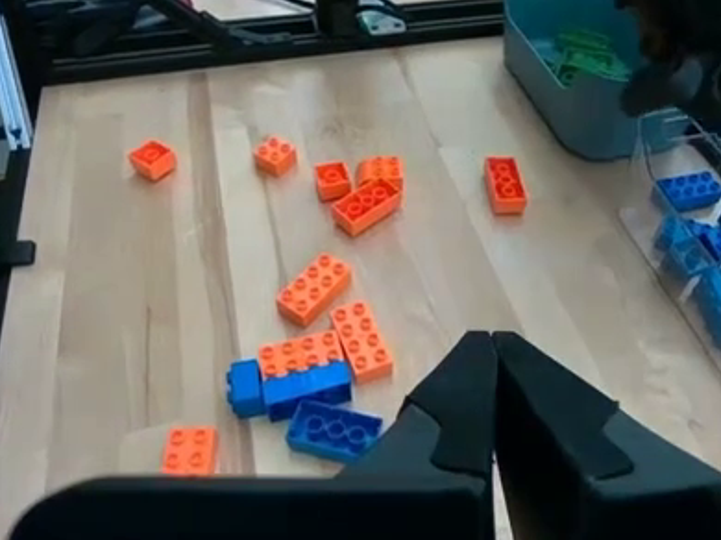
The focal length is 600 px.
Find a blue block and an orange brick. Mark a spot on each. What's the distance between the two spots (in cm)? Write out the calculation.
Blue block: pixel (331, 431), depth ≈ 43.5 cm
Orange brick: pixel (365, 208), depth ≈ 57.5 cm
Offset in the image plane ≈ 17.1 cm
Depth offset = 57.5 − 43.5 = 14.0 cm
Total distance = √(offset in the image plane² + depth offset²) = √(17.1² + 14.0²) = 22.1 cm
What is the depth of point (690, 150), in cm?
69.7
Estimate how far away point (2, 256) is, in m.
0.526
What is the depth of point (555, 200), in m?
0.630
